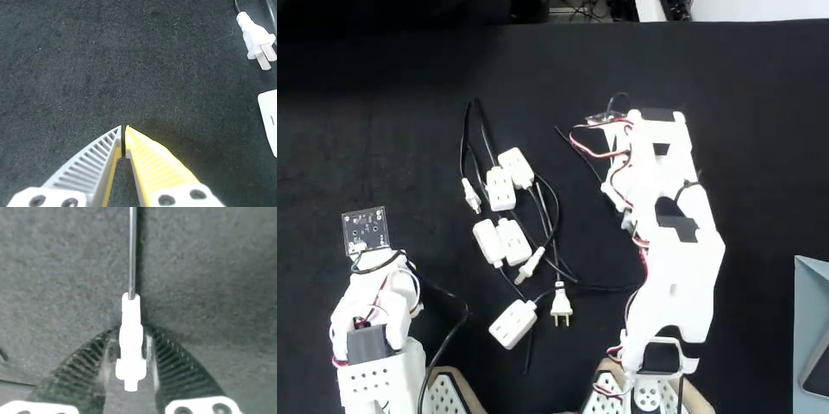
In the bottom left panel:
- depth of the white plug located at (130, 352): 0.11 meters
- depth reading for the spot at pixel (249, 272): 0.09 meters
- distance camera to the spot at pixel (134, 351): 0.11 meters
- camera depth of the spot at pixel (2, 346): 0.15 meters
- the spot at pixel (0, 343) ↔ the white plug located at (130, 352) distance: 0.09 meters
- depth to the spot at pixel (37, 304): 0.12 meters
